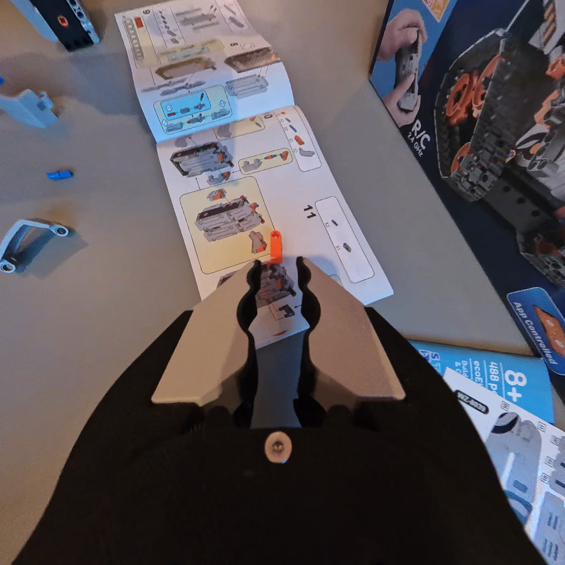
- I need to know: is the big toy box at (489, 122) nearer the camera than the open instruction sheet at (244, 129) is? (yes/no)
- Yes.
- Estimate depth: the blue pin at (60, 175).
- 7.4 inches.
- Give me the range from the camera to the blue booklet at (489, 375).
- 5.8 inches.
- Compared with the point at (514, 324), is the point at (341, 38) farther from the camera? (yes/no)
- Yes.
